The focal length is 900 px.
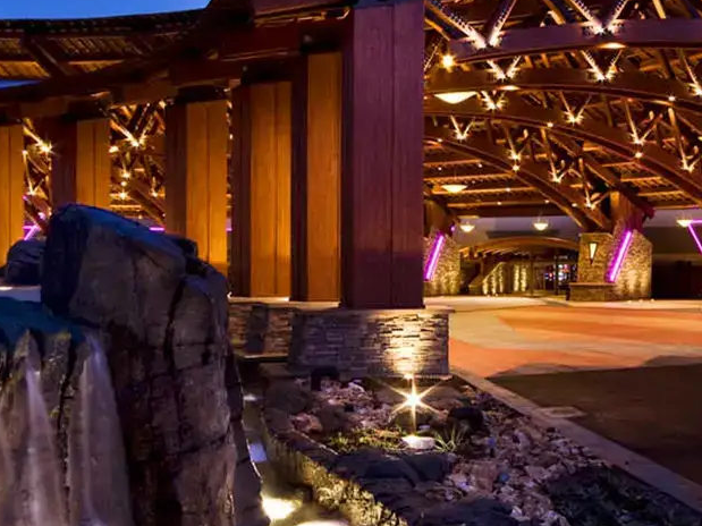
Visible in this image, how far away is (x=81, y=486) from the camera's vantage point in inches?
203

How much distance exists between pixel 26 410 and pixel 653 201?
114 feet

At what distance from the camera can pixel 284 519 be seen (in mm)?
7979

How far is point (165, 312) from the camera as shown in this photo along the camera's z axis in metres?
5.54

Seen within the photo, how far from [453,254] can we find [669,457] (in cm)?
3428

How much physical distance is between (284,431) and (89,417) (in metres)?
4.40

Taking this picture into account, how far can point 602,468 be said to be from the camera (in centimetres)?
754

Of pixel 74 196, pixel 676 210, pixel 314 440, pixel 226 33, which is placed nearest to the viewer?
pixel 314 440

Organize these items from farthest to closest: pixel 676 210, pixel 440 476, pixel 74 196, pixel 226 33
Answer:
pixel 676 210 > pixel 74 196 > pixel 226 33 > pixel 440 476

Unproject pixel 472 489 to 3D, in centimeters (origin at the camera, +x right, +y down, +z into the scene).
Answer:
(99, 179, 722)

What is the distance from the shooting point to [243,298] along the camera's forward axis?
16.5 metres

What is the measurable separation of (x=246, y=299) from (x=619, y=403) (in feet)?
24.5

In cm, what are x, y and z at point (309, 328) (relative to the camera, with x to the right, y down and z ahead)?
(-52, 87, 1262)

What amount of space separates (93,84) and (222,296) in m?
13.3

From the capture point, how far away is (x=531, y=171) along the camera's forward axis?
33.7 m

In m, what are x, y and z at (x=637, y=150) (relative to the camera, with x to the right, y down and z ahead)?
(9.11, -3.56, 27.31)

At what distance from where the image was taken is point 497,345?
18076 millimetres

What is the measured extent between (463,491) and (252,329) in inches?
324

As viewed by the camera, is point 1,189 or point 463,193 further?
point 463,193

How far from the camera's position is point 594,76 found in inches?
784

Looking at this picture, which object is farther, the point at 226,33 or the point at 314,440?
the point at 226,33

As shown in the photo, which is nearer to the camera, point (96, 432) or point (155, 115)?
point (96, 432)

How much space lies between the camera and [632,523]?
6.31 m
